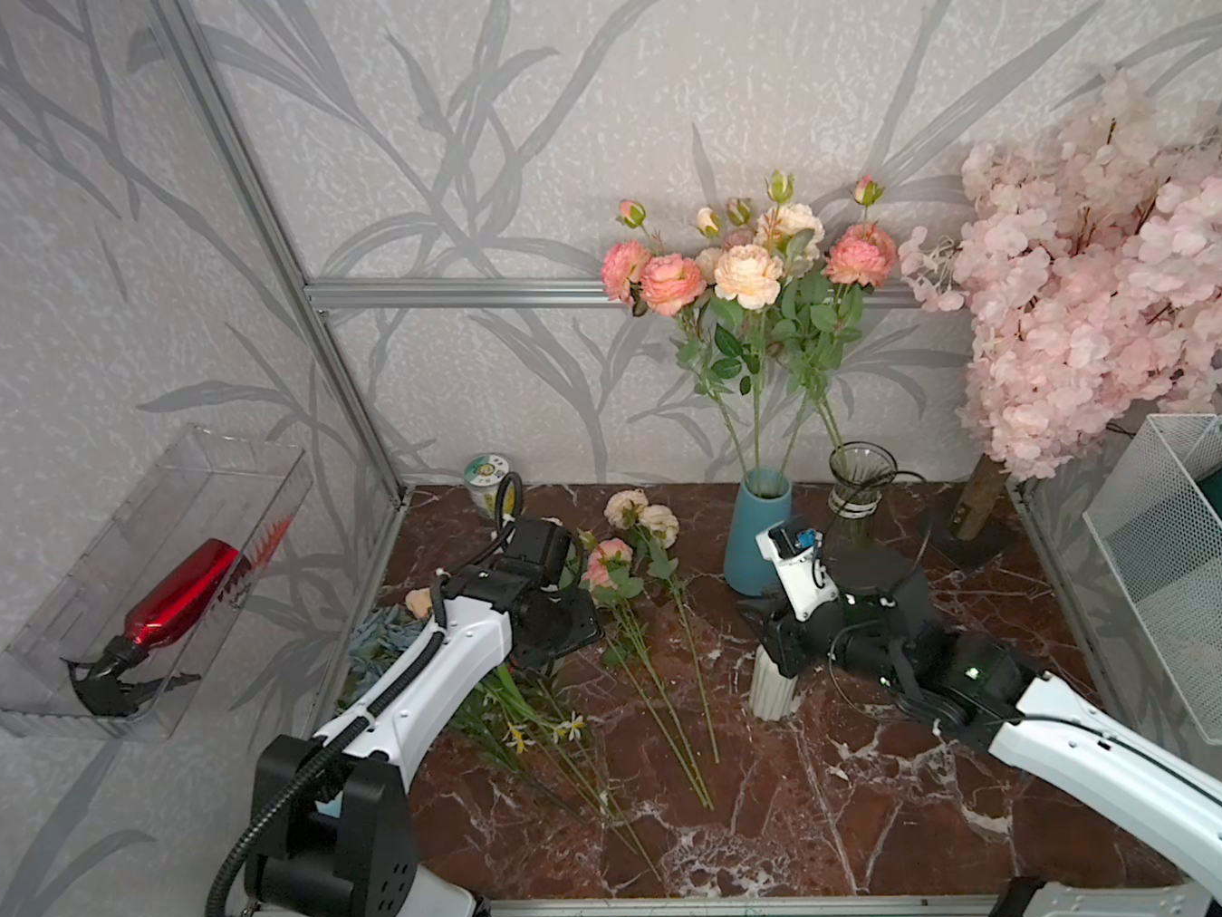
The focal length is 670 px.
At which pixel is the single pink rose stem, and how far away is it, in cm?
(861, 257), 78.8 cm
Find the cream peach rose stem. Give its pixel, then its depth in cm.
(819, 339), 85.7 cm
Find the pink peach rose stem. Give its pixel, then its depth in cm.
(637, 272), 80.0 cm
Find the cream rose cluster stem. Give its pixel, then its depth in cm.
(757, 278), 71.6 cm
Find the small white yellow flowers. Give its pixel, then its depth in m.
(513, 739), 0.854 m
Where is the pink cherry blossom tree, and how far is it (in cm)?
(1140, 241), 58.9 cm
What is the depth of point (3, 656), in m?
0.555
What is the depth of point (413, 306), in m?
0.993
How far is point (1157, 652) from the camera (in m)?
0.779
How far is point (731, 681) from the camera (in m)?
0.981
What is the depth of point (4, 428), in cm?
56.0
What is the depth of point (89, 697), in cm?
59.4
